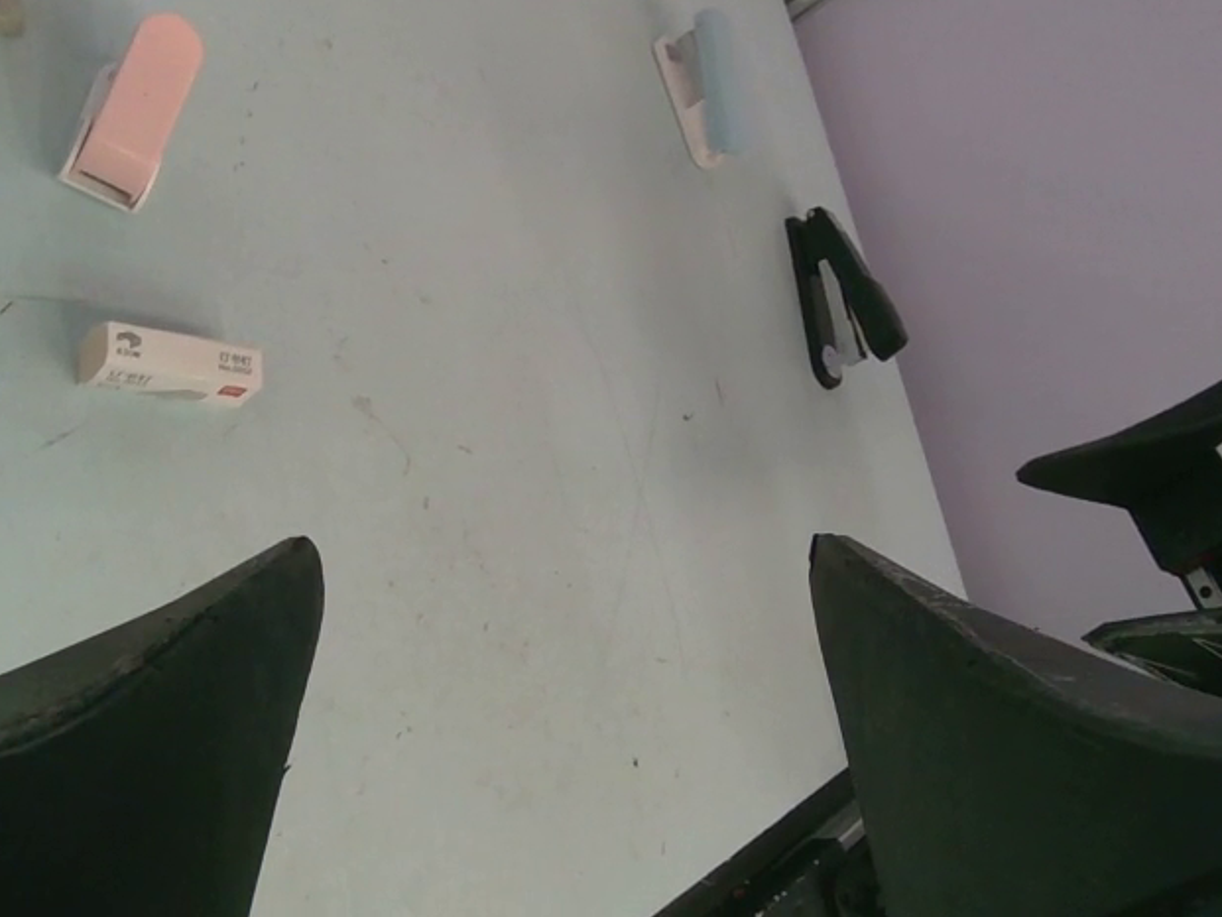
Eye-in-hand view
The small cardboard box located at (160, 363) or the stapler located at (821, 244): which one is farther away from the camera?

the stapler

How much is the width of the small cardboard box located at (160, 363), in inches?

about 0.9 in

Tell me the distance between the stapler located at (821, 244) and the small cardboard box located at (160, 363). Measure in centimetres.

about 55.8 cm

